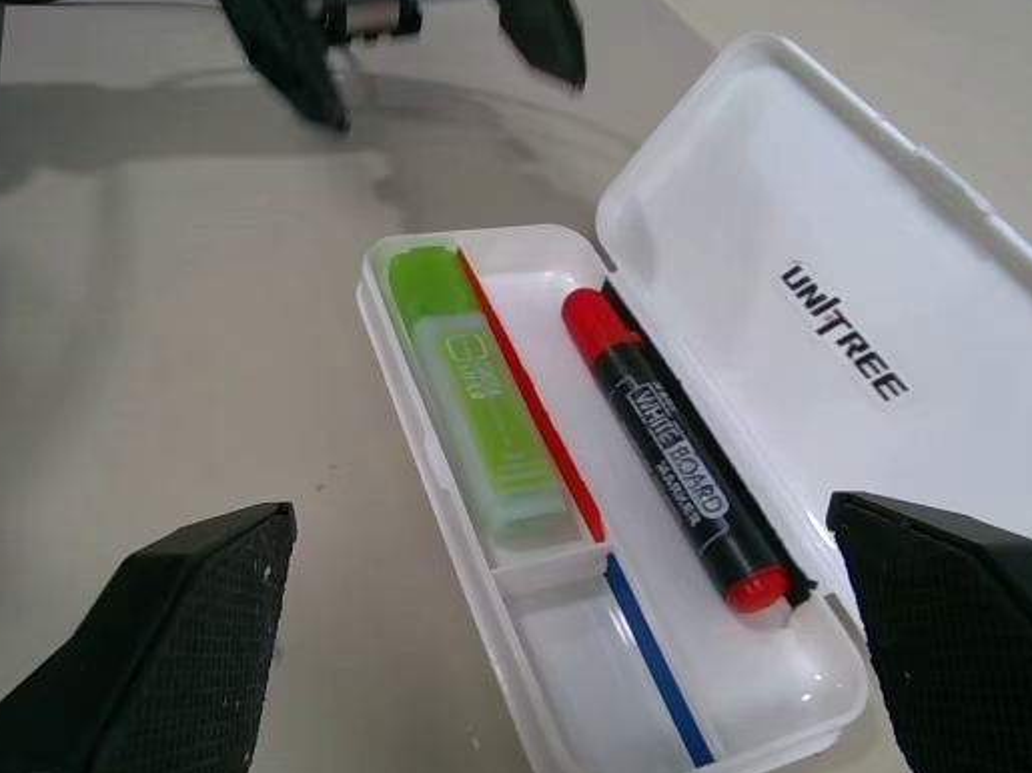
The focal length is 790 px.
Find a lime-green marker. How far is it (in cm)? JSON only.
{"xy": [509, 483], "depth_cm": 21.5}
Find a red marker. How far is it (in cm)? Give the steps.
Position in the image: (720, 531)
Edge pixels: (645, 466), (695, 435)
Apparent size = √((695 - 645)² + (466 - 435)²) = 59 px
Actual size ≈ 1.7 cm
Depth = focal length · actual size / apparent size = 790 · 1.7 / 59 = 22.8 cm
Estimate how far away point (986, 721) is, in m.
0.070
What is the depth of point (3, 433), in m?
0.226
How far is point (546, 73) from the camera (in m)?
0.268
